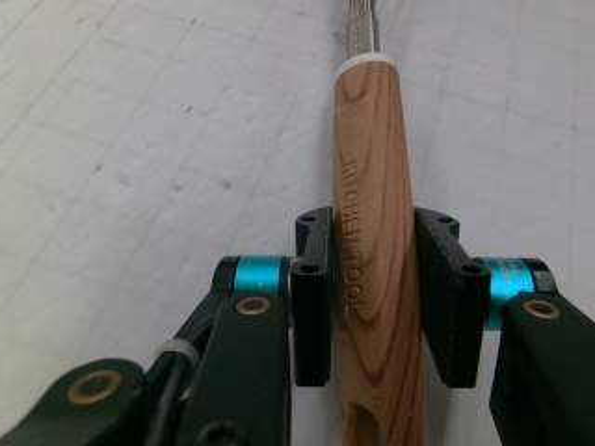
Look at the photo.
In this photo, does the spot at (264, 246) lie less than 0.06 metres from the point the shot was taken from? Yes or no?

no

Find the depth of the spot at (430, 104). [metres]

Roughly 0.137 metres from the viewpoint.

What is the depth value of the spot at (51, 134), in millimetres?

Its depth is about 133 millimetres.

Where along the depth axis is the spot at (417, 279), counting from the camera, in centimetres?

8.0 centimetres from the camera.

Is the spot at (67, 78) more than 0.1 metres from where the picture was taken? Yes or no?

yes

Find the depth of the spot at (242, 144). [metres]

0.131 metres, roughly.

